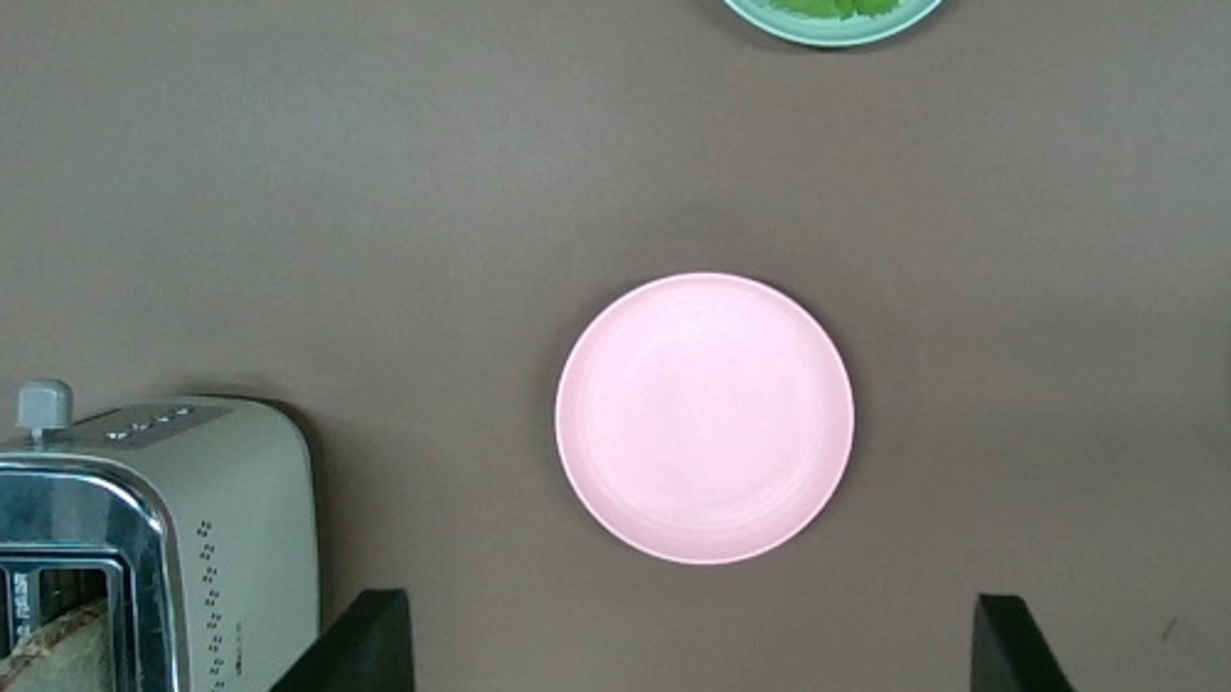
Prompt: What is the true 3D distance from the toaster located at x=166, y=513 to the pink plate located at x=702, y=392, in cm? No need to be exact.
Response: Approximately 32 cm.

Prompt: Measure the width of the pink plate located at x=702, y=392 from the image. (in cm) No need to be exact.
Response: Approximately 20 cm.

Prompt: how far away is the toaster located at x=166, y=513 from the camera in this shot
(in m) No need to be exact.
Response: Approximately 0.49 m.

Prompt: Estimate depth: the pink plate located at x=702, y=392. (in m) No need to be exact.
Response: Approximately 0.66 m.

